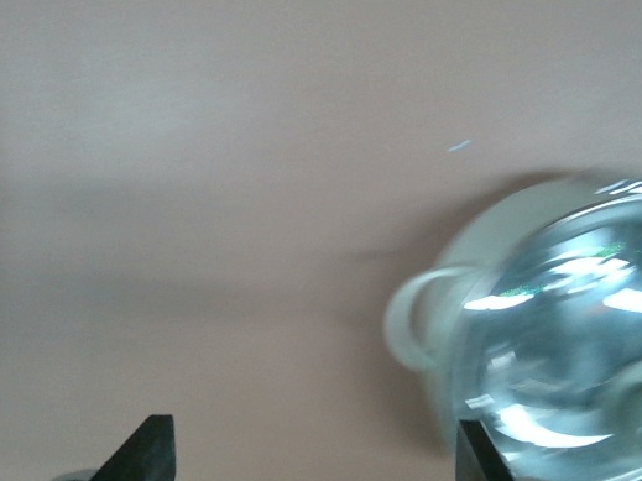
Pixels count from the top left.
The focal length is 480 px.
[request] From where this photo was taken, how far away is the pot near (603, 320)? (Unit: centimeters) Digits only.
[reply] 32.6
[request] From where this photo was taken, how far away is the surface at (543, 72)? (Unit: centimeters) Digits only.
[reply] 37.5
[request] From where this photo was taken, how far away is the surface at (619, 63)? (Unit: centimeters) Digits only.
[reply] 36.8
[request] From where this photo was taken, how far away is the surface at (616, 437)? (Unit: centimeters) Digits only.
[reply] 31.7
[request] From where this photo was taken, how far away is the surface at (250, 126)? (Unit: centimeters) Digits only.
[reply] 41.0
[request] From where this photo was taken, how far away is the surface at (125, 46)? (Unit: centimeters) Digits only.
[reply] 41.3
